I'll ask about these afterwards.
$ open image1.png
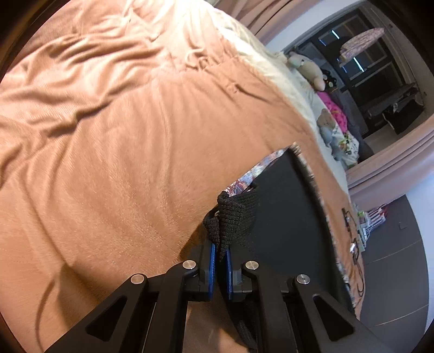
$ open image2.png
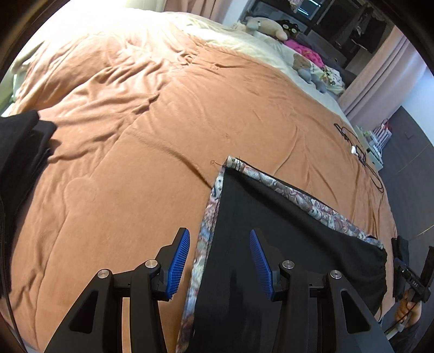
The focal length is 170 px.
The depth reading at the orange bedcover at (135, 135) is 23.4 cm.
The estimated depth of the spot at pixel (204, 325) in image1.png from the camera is 11.3 cm.
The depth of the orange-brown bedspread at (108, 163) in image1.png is 12.2 cm.
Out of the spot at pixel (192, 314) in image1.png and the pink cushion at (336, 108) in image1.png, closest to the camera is the spot at pixel (192, 314) in image1.png.
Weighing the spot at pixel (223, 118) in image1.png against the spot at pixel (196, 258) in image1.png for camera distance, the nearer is the spot at pixel (196, 258) in image1.png.
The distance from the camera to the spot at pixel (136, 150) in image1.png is 14.3 cm.
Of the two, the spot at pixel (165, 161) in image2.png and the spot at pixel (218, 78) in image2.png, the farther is the spot at pixel (218, 78) in image2.png.
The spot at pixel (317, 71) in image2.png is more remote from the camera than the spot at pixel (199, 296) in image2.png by 87.0 cm.
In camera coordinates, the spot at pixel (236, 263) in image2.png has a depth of 18.5 cm.
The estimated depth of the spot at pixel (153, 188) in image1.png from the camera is 14.1 cm.
